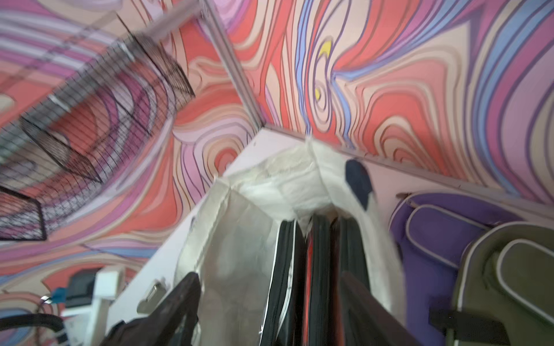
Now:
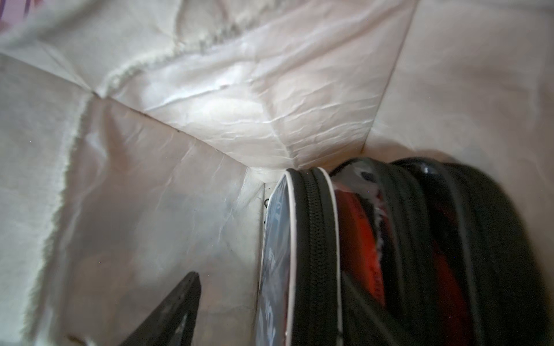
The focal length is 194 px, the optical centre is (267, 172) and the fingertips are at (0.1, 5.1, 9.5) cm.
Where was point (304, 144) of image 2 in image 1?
[299, 205]
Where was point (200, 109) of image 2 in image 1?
[256, 191]
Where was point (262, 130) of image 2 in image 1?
[279, 199]
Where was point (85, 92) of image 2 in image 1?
[228, 187]
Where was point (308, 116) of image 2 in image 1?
[297, 194]
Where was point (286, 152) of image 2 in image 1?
[291, 209]
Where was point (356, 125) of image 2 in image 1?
[322, 199]
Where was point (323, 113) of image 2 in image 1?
[304, 194]
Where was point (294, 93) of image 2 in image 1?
[289, 187]
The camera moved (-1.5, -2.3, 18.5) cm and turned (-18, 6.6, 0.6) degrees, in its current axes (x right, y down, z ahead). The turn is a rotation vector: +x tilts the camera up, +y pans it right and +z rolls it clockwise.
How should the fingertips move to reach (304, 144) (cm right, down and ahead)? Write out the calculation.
Match in image 1: (299, 205)
Lens distortion: small
Without the rotation = (299, 205) rotated by (18, -6.6, -0.6) degrees = (276, 143)
Disparity in x = 276 - 304 = -28 px
Pixels from centre = 276 - 267 = 9 px
Depth = (focal length × move right - pixels from centre × move ahead) / disparity = (194 × (-1.5) - 9 × 18.5) / (-28) = (-291 - 166.5) / (-28) = -457.5 / (-28) = 16.3 cm
Right of the camera = (x - centre x) × depth / focal length = (304 - 267) × 16.3 / 194 = 3.1 cm
Down from the camera = (y - centre y) × depth / focal length = (144 - 172) × 16.3 / 194 = -2.4 cm
Offset = (right, down, depth) - fingertips = (3.1, -2.4, 16.3) - (0.1, 5.1, 9.5) = (3.0, -7.5, 6.8) cm
Between the fingers? no
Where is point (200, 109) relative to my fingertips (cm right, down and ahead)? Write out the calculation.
Match in image 1: (256, 191)
Lens distortion: small
Without the rotation = (256, 191) rotated by (18, -6.6, -0.6) degrees = (233, 129)
Disparity in x = 233 - 200 = 33 px
Pixels from centre = 233 - 267 = -34 px
Depth = (focal length × move right - pixels from centre × move ahead) / disparity = (194 × (-1.5) - (-34) × 18.5) / 33 = (-291 - (-629)) / 33 = 338 / 33 = 10.2 cm
Right of the camera ≈ -3.5 cm
Down from the camera ≈ -3.1 cm
Offset = (right, down, depth) - fingertips = (-3.5, -3.1, 10.2) - (0.1, 5.1, 9.5) = (-3.6, -8.2, 0.7) cm
Between the fingers? no
